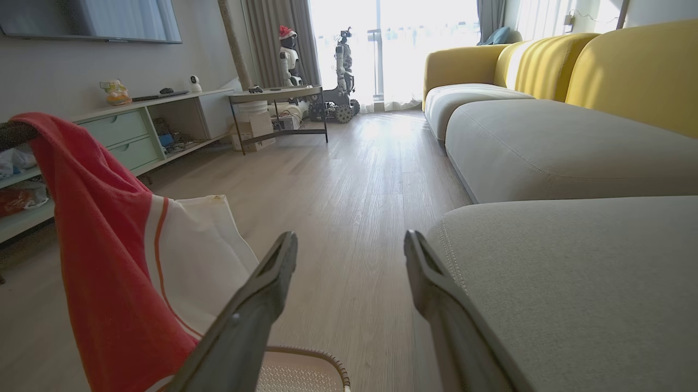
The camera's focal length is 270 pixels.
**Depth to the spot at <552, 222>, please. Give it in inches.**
15.2

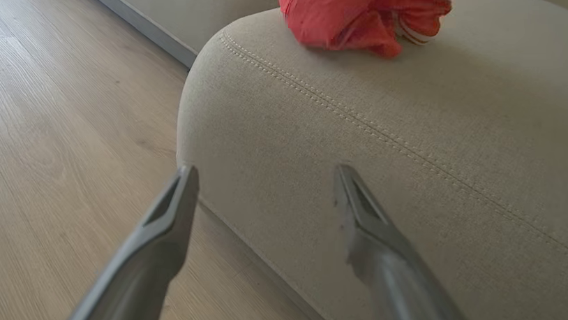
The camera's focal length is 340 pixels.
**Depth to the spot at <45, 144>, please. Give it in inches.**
25.2

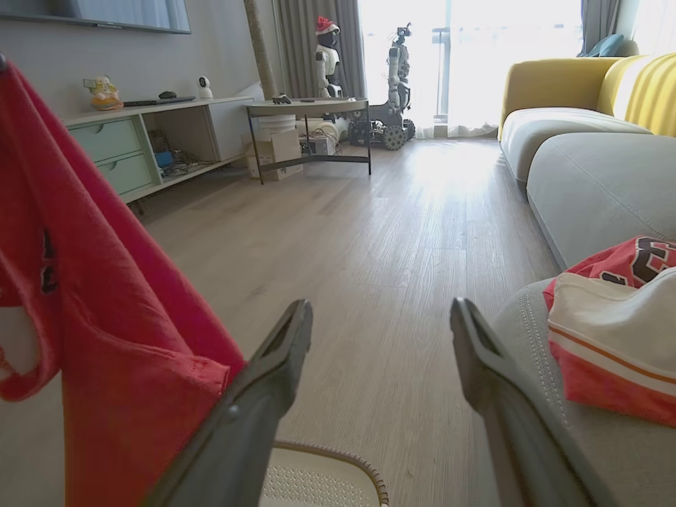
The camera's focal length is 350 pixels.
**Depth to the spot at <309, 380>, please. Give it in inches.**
31.3

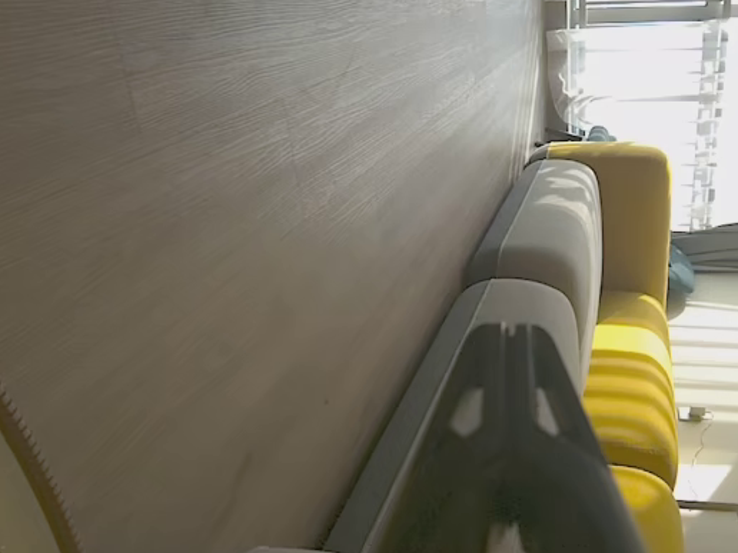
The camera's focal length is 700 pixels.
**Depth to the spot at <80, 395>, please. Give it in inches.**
28.2

